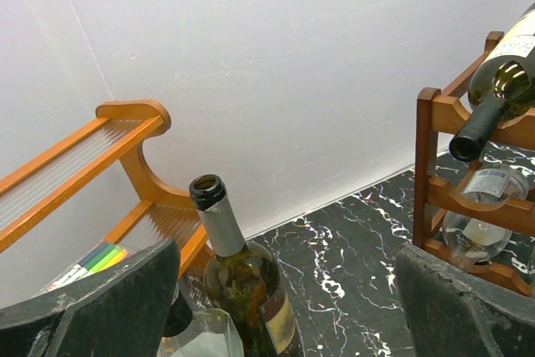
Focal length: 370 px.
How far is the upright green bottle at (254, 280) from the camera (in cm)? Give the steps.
Actual size ≈ 7.1 cm
Edge pixels: (209, 299), (279, 270)
Size in pixels = sqrt((279 - 209)^2 + (299 - 270)^2) = 76 px
Distance from the camera = focal length * actual size / size in pixels = 370 * 7.1 / 76 = 34.6 cm
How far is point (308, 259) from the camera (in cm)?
60.6
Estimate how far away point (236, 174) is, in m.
0.63
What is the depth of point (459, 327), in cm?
9.5
